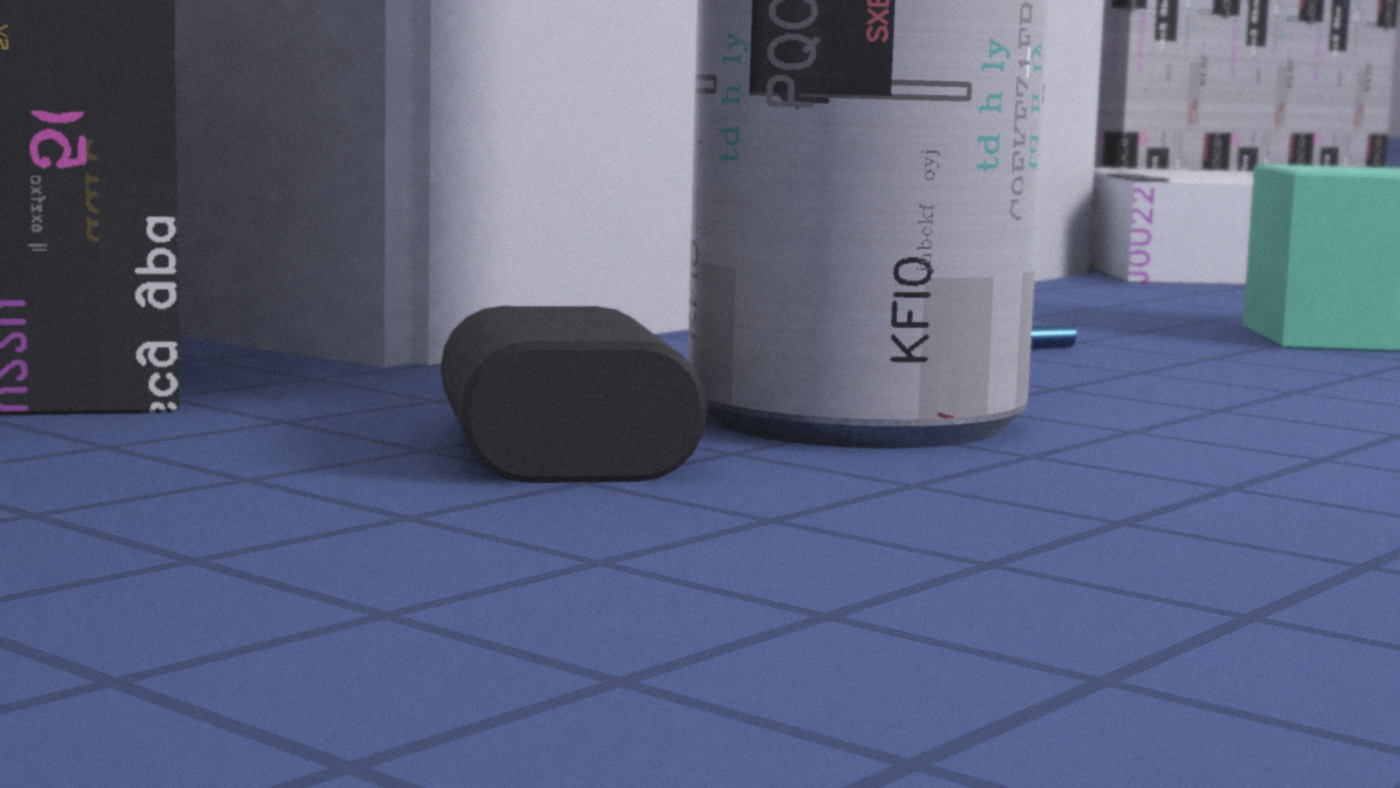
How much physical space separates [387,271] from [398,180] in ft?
0.05

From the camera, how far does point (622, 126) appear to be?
0.40 metres

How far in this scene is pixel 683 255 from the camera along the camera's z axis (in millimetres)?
420

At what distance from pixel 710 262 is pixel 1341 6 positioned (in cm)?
48.4

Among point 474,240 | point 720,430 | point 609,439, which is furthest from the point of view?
point 474,240

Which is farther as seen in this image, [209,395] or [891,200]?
[209,395]

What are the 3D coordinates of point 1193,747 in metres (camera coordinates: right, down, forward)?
(0.040, 0.029, 0.161)

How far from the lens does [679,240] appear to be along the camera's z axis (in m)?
0.42

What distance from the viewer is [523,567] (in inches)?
8.43

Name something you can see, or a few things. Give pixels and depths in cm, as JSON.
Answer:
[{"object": "charger", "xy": [571, 395], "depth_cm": 25.7}]

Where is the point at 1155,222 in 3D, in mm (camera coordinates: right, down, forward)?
(126, -47, 550)

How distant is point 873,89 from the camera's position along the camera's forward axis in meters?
0.28

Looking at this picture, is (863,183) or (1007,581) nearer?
(1007,581)

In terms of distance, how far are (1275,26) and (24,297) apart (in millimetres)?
501

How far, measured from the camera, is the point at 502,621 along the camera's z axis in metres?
0.19

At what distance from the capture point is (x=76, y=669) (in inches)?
6.83

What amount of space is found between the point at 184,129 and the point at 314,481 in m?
0.15

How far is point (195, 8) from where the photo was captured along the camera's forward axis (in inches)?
14.83
